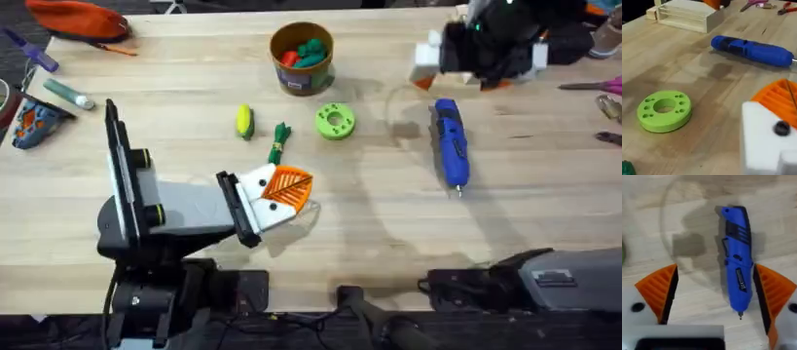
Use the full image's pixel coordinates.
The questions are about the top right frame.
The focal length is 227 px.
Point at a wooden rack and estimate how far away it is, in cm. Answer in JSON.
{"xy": [687, 15], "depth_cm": 69.8}
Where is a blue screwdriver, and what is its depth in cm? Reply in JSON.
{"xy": [751, 52], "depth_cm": 52.4}
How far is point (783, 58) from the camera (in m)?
0.495
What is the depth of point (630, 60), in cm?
54.1
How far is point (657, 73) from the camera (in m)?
0.498
